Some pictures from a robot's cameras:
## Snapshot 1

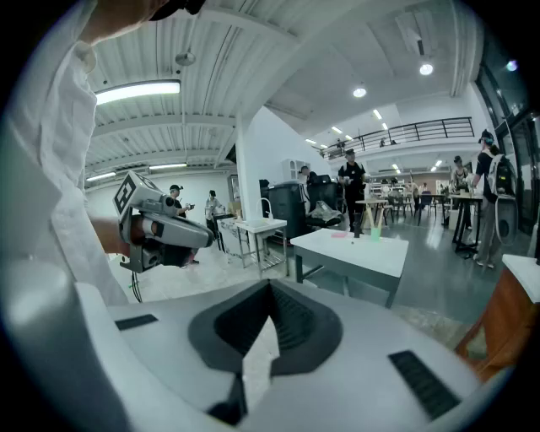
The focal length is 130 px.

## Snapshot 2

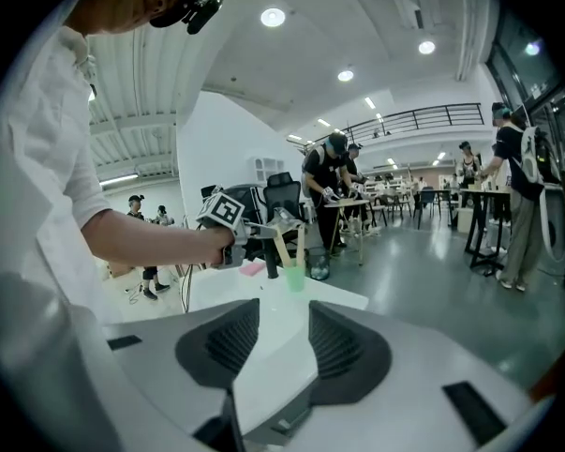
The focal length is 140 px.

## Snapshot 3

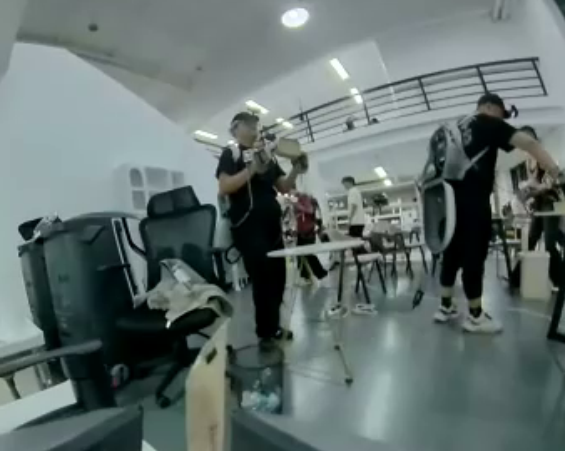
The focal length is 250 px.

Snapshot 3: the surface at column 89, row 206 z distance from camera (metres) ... 2.13
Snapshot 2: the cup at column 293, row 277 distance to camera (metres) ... 0.42
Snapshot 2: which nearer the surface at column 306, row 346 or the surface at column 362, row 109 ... surface at column 306, row 346
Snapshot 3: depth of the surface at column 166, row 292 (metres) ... 1.17
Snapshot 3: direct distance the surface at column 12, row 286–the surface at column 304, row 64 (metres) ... 7.33
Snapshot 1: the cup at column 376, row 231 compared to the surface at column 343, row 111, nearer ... cup at column 376, row 231
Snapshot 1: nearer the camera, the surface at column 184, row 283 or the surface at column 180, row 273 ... surface at column 184, row 283
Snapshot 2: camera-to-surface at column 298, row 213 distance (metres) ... 1.74
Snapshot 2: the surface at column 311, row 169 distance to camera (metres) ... 1.55
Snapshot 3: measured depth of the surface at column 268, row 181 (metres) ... 1.76
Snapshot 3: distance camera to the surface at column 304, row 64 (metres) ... 6.35
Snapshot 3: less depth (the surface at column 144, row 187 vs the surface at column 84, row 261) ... surface at column 84, row 261
